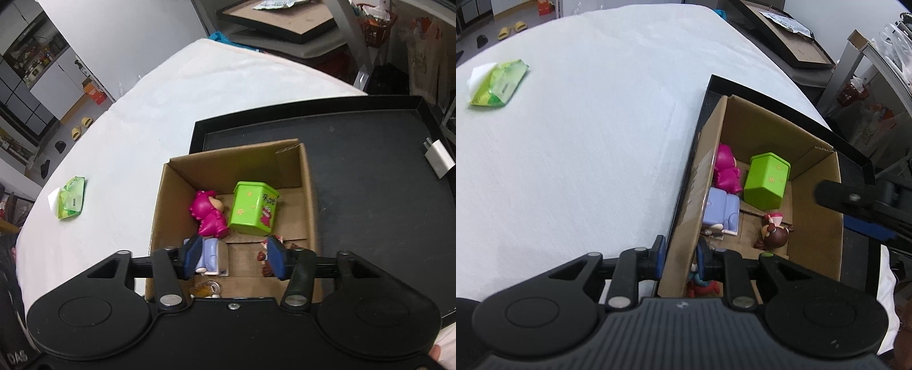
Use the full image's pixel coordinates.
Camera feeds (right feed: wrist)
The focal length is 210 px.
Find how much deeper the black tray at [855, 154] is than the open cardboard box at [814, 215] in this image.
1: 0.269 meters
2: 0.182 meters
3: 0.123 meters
3
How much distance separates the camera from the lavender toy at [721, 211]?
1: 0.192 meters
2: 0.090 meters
1
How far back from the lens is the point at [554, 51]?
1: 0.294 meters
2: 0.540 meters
1
